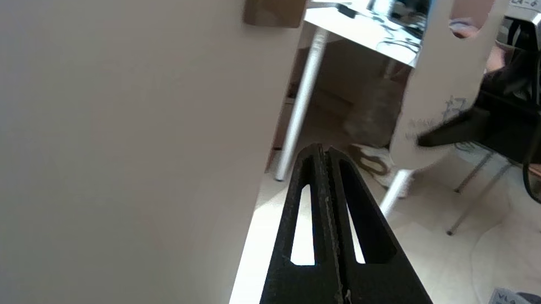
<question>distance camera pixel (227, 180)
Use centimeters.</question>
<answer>54.9 centimeters.</answer>
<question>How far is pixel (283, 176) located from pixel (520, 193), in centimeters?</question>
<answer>144.8 centimeters.</answer>
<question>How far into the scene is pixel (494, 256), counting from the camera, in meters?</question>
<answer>1.498 meters.</answer>
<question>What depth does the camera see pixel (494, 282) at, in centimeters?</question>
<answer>138.2 centimeters.</answer>
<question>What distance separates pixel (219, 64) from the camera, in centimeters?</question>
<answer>42.1 centimeters.</answer>
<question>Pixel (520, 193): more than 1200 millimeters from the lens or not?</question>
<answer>Yes.</answer>
